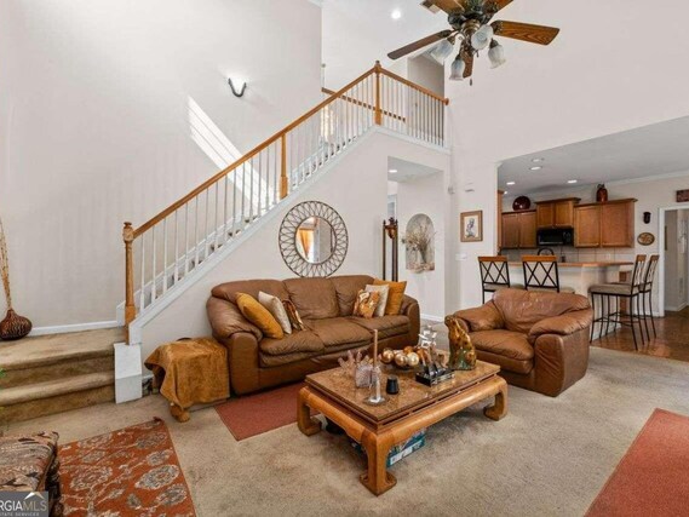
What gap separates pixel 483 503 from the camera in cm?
163

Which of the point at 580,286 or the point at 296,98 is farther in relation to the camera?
the point at 296,98

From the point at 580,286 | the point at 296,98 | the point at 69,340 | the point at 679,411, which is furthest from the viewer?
the point at 296,98

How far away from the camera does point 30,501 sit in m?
1.20

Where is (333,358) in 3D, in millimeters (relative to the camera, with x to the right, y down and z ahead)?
(-100, 1013, 3359)

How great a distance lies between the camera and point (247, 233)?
3.91 meters

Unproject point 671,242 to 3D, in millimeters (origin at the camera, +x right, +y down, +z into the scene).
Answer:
(6793, -324, 6611)

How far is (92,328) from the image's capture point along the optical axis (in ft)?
13.0

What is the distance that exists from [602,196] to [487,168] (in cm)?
313

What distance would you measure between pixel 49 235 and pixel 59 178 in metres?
0.64

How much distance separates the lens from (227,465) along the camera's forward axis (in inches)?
78.7

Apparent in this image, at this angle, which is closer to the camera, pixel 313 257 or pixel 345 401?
pixel 345 401

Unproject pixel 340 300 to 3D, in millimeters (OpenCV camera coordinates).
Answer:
(-35, 544, 4271)

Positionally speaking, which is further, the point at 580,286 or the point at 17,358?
the point at 580,286

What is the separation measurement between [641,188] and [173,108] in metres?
8.40

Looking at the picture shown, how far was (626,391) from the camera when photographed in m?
2.86

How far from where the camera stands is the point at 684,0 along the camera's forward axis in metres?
3.52

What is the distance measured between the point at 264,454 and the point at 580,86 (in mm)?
5610

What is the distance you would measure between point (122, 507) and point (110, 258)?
321 centimetres

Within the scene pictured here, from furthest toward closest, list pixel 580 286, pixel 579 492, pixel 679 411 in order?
pixel 580 286 > pixel 679 411 > pixel 579 492

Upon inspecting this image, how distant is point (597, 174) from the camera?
20.1 feet

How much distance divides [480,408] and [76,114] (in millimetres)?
5202

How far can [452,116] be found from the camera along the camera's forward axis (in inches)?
240
